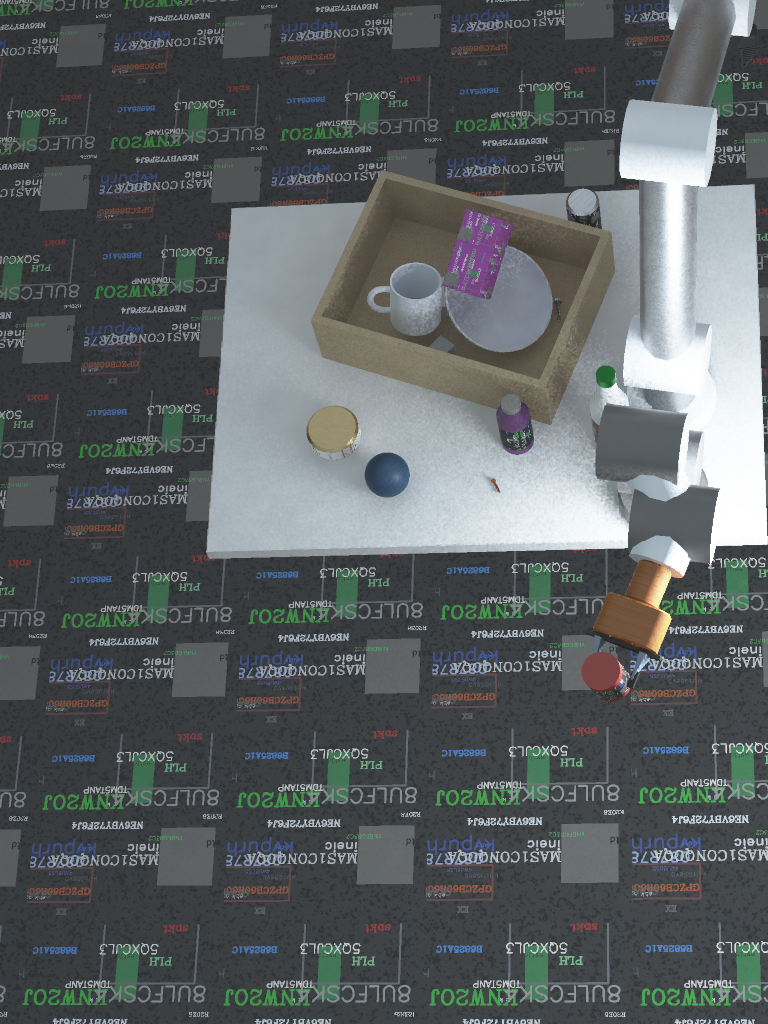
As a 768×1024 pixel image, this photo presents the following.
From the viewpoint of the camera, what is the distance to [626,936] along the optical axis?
174.13 inches

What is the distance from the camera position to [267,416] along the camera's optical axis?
3.977 metres

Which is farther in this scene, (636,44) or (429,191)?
(636,44)

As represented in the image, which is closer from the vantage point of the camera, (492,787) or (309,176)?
(492,787)

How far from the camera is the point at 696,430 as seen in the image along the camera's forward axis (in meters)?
3.851

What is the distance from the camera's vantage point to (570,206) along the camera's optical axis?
3915 mm

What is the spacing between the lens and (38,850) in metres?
4.652

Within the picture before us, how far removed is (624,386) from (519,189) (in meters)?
1.338

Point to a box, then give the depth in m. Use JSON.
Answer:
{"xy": [478, 254], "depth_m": 3.857}

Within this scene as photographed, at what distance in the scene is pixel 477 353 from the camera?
13.031 feet

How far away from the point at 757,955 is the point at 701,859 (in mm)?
203

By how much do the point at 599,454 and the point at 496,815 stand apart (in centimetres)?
132.3

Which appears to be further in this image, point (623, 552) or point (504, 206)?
point (623, 552)

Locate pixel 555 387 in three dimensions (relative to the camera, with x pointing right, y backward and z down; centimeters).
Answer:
(27.0, -385.5, -19.6)

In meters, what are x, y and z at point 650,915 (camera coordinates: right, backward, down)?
(0.483, -4.434, 0.731)

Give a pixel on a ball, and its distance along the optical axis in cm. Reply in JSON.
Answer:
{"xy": [387, 474], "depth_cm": 382.4}

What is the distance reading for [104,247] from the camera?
17.182ft

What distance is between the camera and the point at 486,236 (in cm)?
385.3

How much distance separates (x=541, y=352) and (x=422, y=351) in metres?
0.220
